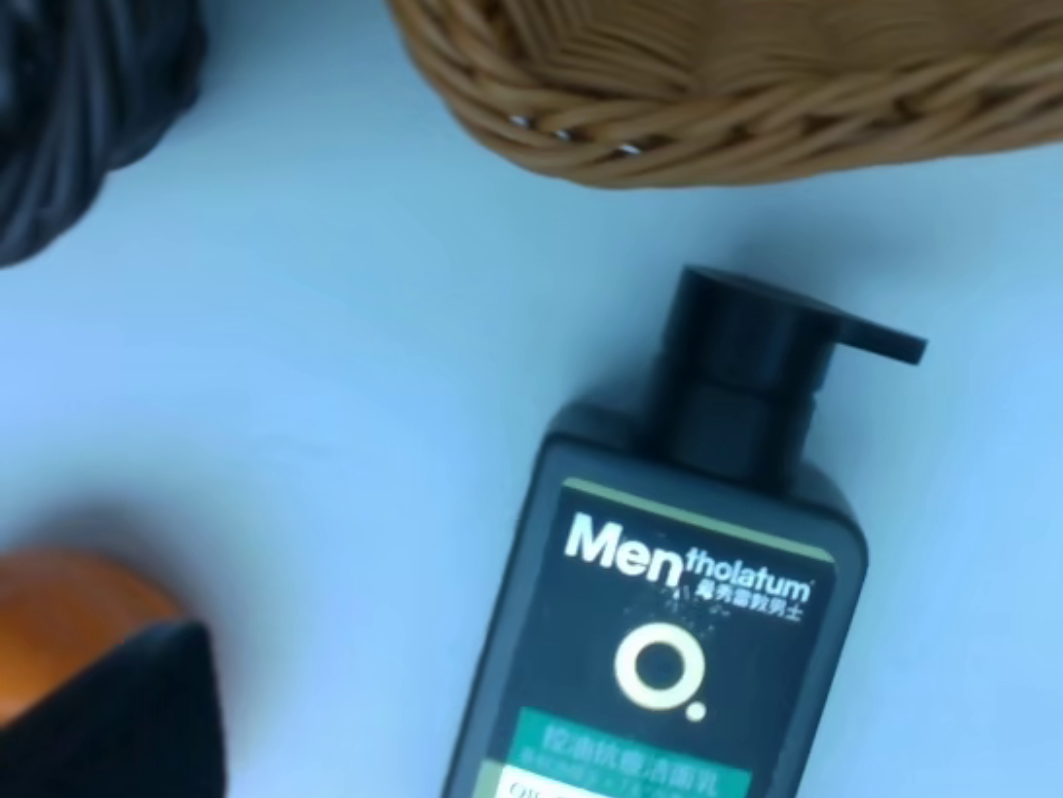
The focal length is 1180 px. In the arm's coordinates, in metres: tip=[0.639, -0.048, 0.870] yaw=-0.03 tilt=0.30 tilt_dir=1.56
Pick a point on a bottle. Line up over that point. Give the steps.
Bottle: at (672, 658)
Where the gripper would land: (627, 486)
Offset right in the image ≈ 0.009 m
Offset up in the image ≈ -0.031 m
Image right, in the arm's axes = (cos(yaw), sin(yaw)) = (cos(-0.03), sin(-0.03)) = (1.000, -0.030)
Image up, in the arm's axes = (-sin(yaw), cos(yaw)) = (0.030, 1.000)
Move = offset right · image right + offset up · image up = 0.009 · (1.000, -0.030) + (-0.031) · (0.030, 1.000) = (0.008, -0.031) m
Target = tip + move = (0.639, -0.048) + (0.008, -0.031) = (0.647, -0.079) m
Length of the move = √(0.008² + (-0.031)²) = 0.032 m
Lined up already (within 0.02 m)? 0.032 ≥ 0.02, so no
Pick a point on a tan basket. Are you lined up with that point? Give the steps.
Tan basket: at (818, 34)
Where the gripper would land: (627, 486)
Offset right in the image ≈ 0.031 m
Offset up in the image ≈ 0.077 m
Image right, in the arm's axes = (cos(yaw), sin(yaw)) = (cos(-0.03), sin(-0.03)) = (1.000, -0.030)
Image up, in the arm's axes = (-sin(yaw), cos(yaw)) = (0.030, 1.000)
Move = offset right · image right + offset up · image up = 0.031 · (1.000, -0.030) + 0.077 · (0.030, 1.000) = (0.033, 0.076) m
Target = tip + move = (0.639, -0.048) + (0.033, 0.076) = (0.672, 0.028) m
Length of the move = √(0.033² + 0.076²) = 0.083 m
Lined up (within 0.02 m)? 0.083 ≥ 0.02, so no
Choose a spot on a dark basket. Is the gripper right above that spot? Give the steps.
Dark basket: at (78, 72)
Where the gripper would land: (627, 486)
Offset right in the image ≈ -0.066 m
Offset up in the image ≈ 0.061 m
Image right, in the arm's axes = (cos(yaw), sin(yaw)) = (cos(-0.03), sin(-0.03)) = (1.000, -0.030)
Image up, in the arm's axes = (-sin(yaw), cos(yaw)) = (0.030, 1.000)
Move = offset right · image right + offset up · image up = -0.066 · (1.000, -0.030) + 0.061 · (0.030, 1.000) = (-0.064, 0.063) m
Target = tip + move = (0.639, -0.048) + (-0.064, 0.063) = (0.575, 0.015) m
Length of the move = √((-0.064)² + 0.063²) = 0.090 m
Lined up (within 0.02 m)? 0.090 ≥ 0.02, so no
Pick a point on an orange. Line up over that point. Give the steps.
Orange: at (59, 627)
Where the gripper would land: (627, 486)
Offset right in the image ≈ -0.103 m
Offset up in the image ≈ -0.028 m
Image right, in the arm's axes = (cos(yaw), sin(yaw)) = (cos(-0.03), sin(-0.03)) = (1.000, -0.030)
Image up, in the arm's axes = (-sin(yaw), cos(yaw)) = (0.030, 1.000)
Move = offset right · image right + offset up · image up = -0.103 · (1.000, -0.030) + (-0.028) · (0.030, 1.000) = (-0.104, -0.025) m
Target = tip + move = (0.639, -0.048) + (-0.104, -0.025) = (0.535, -0.073) m
Length of the move = √((-0.104)² + (-0.025)²) = 0.107 m
Lined up already (within 0.02 m)? 0.107 ≥ 0.02, so no
